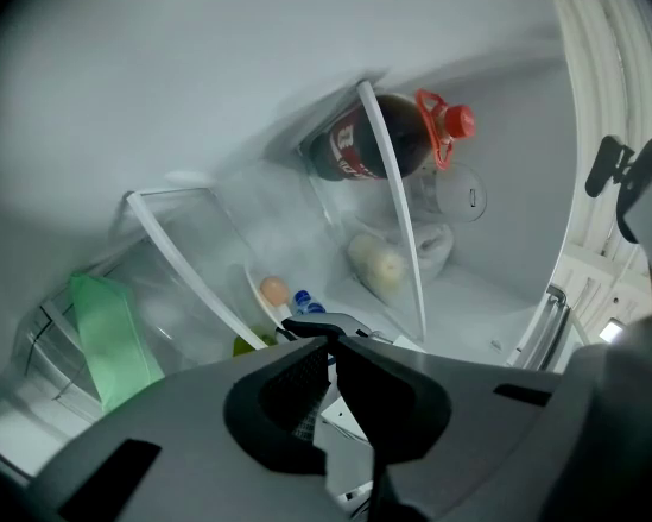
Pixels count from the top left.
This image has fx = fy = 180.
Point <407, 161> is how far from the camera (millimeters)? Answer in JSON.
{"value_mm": 162}
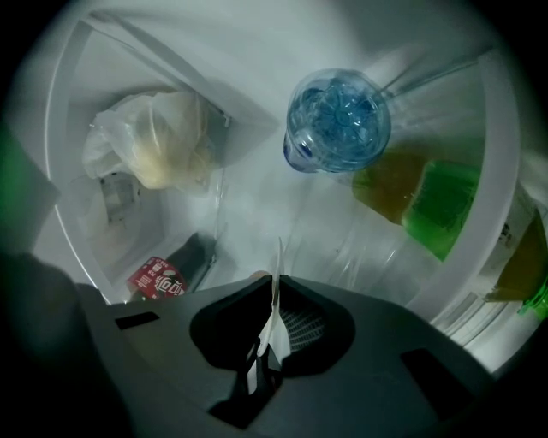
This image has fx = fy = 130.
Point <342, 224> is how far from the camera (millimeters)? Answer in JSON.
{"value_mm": 312}
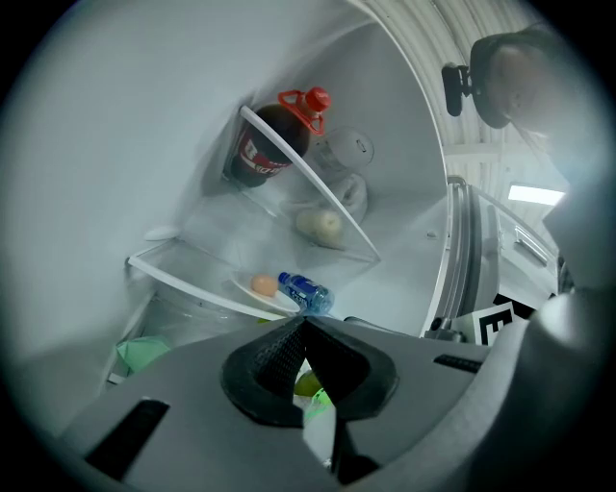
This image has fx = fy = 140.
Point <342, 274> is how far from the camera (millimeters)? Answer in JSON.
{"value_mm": 416}
